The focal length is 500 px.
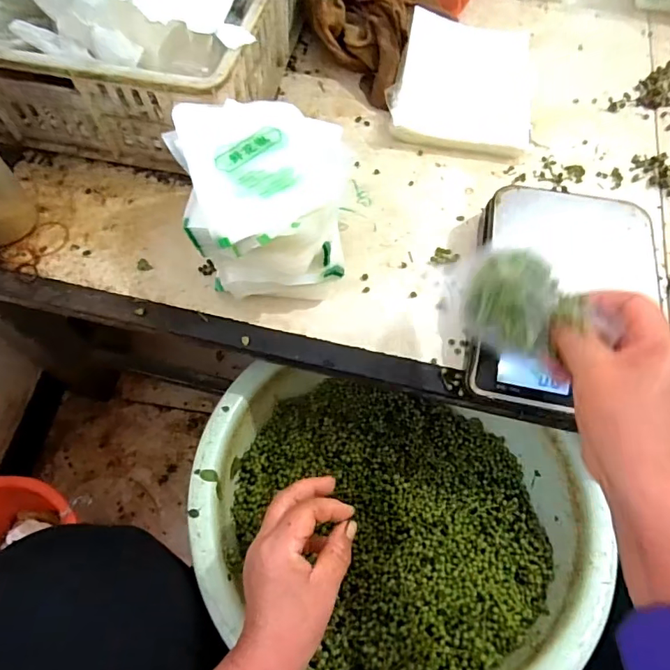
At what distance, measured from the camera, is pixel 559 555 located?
486 mm

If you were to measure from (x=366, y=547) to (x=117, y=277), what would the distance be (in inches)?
14.36

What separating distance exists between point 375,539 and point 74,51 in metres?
0.55

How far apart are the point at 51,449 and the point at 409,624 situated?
72.0 cm

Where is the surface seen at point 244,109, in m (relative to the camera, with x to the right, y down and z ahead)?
(-0.082, -0.204, 0.450)

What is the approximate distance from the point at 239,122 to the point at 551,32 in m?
0.51

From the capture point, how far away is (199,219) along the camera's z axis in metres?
0.40

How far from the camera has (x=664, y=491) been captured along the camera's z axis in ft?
0.87

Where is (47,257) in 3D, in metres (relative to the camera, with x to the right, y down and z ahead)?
(-0.292, -0.079, 0.507)

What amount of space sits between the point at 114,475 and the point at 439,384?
2.181 ft

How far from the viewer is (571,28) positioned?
2.279 ft

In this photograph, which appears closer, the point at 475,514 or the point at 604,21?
the point at 475,514

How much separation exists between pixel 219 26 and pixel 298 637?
496mm

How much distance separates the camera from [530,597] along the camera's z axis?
0.46 meters

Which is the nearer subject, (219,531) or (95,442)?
(219,531)

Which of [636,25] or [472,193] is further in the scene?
[636,25]

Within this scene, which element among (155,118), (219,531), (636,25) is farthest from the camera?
(636,25)

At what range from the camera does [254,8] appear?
491mm

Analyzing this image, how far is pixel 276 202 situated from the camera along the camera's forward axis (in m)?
0.40

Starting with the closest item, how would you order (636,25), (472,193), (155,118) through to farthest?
(155,118) < (472,193) < (636,25)

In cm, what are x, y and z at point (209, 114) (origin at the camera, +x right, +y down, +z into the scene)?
(-11.0, -19.3, 43.6)

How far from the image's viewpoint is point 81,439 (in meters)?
0.89

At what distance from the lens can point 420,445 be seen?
1.872ft
